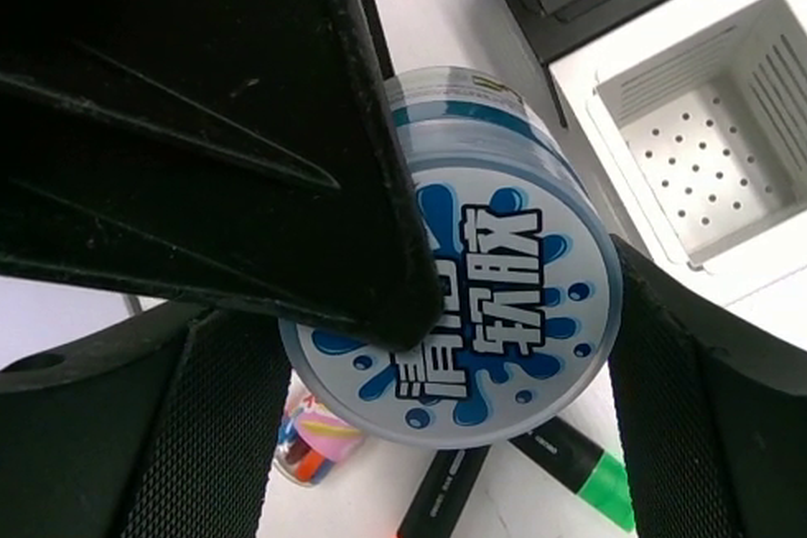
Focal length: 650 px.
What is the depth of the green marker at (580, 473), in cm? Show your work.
Physical span ≈ 2.6 cm
Edge pixels: (569, 489), (599, 448)
Apparent span = √((599 - 569)² + (489 - 448)²) = 51 px
Depth = focal length · physical span / apparent span = 650 · 2.6 / 51 = 33.1 cm
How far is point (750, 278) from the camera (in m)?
0.220
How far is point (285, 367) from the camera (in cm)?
12.8
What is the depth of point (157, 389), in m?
0.078
